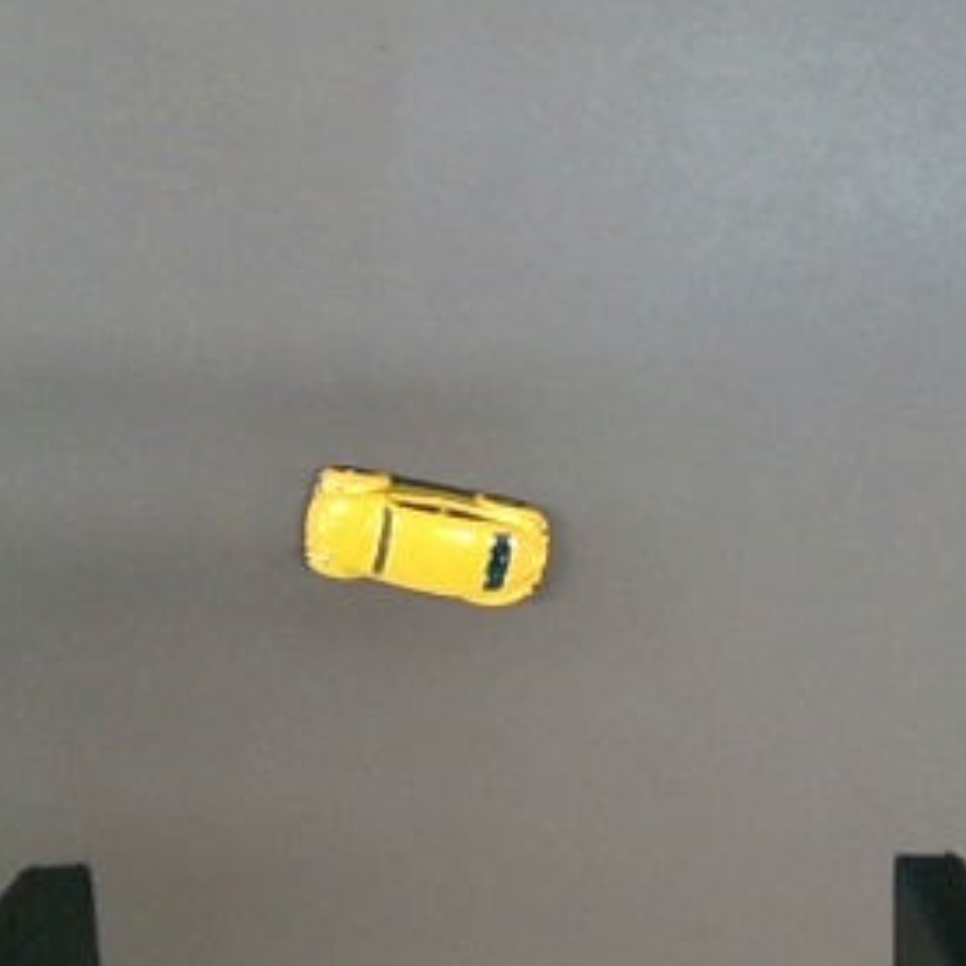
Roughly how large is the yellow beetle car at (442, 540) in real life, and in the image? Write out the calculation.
Actual size ≈ 10.6 cm
Endpoints: (306, 515), (547, 560)
Size in the image = √((547 − 306)² + (560 − 515)²) = 245 px
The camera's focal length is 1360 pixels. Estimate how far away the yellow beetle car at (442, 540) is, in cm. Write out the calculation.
Distance from the camera = focal length × actual size / size in the image = 1360 × 10.6 / 245 = 58.8 cm
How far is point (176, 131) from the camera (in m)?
0.591
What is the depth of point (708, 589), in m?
0.610
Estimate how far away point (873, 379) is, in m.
0.597
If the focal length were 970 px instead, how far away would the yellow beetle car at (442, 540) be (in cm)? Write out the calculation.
Distance from the camera = focal length × actual size / size in the image = 970 × 10.6 / 245 = 42.0 cm
